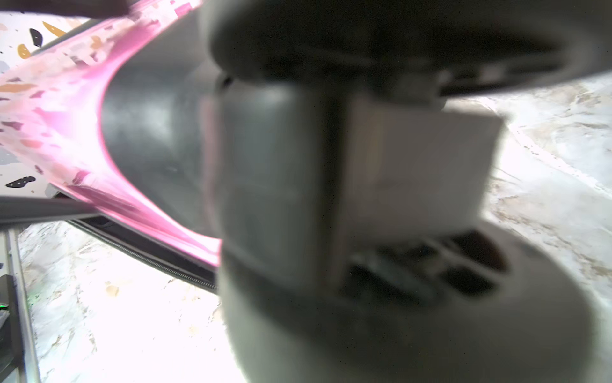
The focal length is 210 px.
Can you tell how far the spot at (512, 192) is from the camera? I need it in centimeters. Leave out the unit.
22.8
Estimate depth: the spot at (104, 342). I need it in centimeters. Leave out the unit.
25.8
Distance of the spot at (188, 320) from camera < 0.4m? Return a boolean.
true
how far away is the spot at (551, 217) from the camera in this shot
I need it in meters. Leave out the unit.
0.204
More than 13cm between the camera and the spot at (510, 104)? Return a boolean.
true
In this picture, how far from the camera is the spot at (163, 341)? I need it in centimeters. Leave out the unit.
23.9
